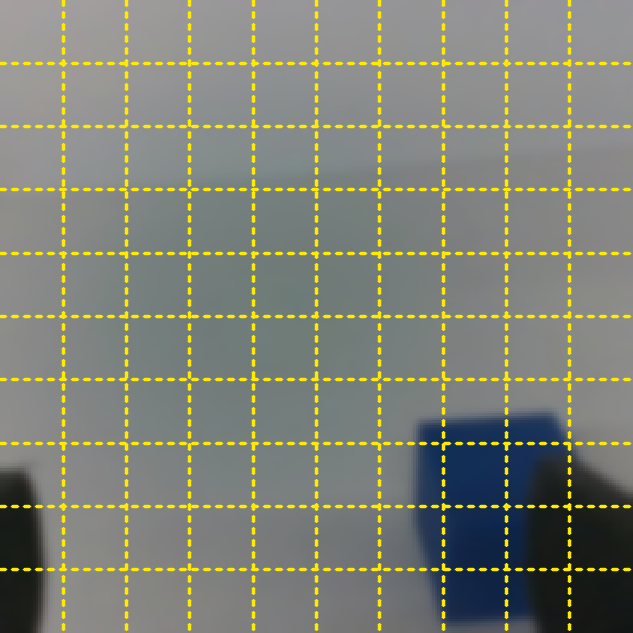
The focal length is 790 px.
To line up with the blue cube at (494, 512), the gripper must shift right.
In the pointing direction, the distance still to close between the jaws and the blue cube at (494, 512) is 11.4 cm.
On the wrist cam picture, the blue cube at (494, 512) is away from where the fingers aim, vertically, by 8.2 cm down.
